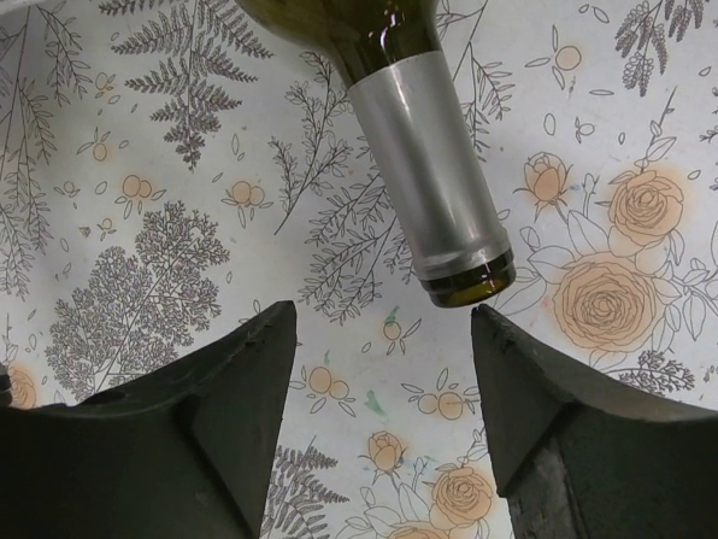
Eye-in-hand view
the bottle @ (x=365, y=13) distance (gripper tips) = 8.6 cm.
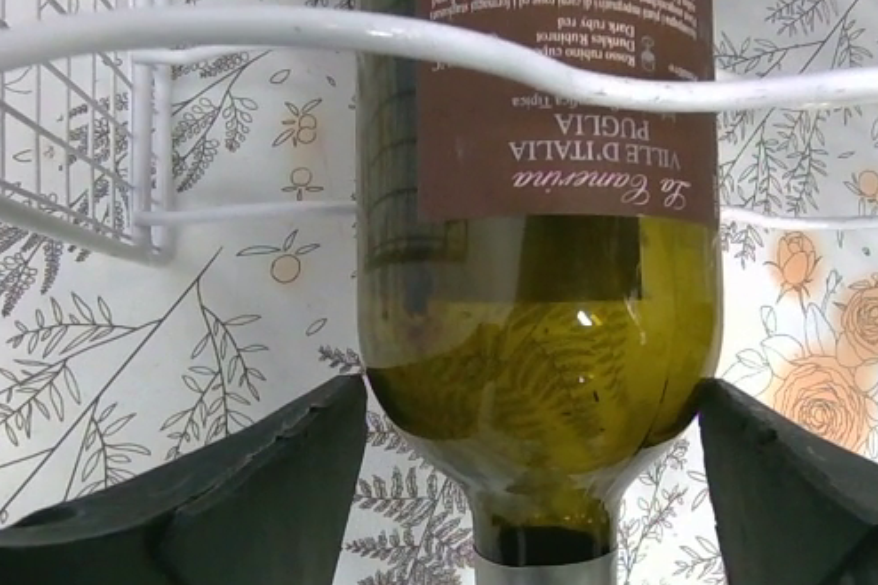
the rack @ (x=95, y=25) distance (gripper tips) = 10.2 cm.
